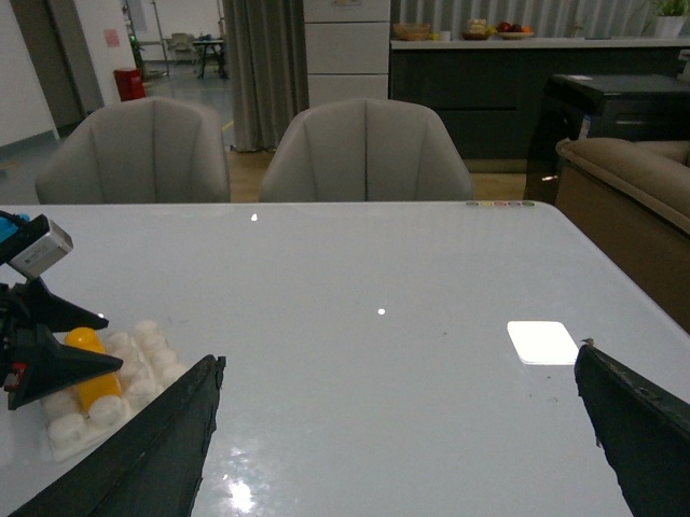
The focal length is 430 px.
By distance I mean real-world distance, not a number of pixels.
The straight-line distance between point (253, 246) and point (509, 466) is 0.518 metres.
The camera sees point (253, 246) at a depth of 0.737 metres.
From where the picture was taken, point (42, 332) is about 0.339 metres away.
Between point (587, 241) and point (245, 352), the distance is 0.597 metres.
Of the pair point (245, 352) and point (509, 466), the one farther out is point (245, 352).
